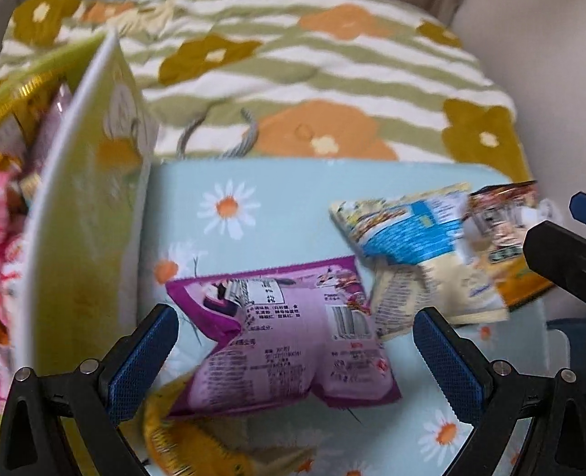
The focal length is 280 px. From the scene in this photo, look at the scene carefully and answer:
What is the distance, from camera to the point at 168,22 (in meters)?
0.632

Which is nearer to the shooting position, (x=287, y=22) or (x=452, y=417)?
(x=452, y=417)

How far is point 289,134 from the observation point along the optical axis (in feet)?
1.695

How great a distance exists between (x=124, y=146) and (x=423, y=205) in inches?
8.89

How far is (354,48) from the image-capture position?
2.062 ft

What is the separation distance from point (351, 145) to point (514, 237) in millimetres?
387

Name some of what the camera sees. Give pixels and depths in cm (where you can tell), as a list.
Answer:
- blue-and-cream packet (421, 258): 16.4 cm
- orange-and-red packet (506, 231): 18.0 cm
- yellow packet (203, 462)
- green box (85, 240): 13.1 cm
- purple packet (294, 335)

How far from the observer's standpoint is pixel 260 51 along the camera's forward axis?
592 mm

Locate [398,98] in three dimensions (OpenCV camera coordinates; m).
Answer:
(0.251, -0.332, 0.572)

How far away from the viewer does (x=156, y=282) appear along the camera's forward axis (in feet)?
0.739

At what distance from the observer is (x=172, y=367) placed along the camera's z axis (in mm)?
199

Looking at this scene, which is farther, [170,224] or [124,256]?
[170,224]

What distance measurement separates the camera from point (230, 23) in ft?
2.135

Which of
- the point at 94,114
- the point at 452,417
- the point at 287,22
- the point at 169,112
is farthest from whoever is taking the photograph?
the point at 287,22

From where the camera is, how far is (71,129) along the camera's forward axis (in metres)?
0.107

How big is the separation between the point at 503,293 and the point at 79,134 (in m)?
0.314

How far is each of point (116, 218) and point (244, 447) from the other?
0.646 ft

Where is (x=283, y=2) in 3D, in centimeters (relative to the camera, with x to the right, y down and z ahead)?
(-3.7, -77.9, 68.1)
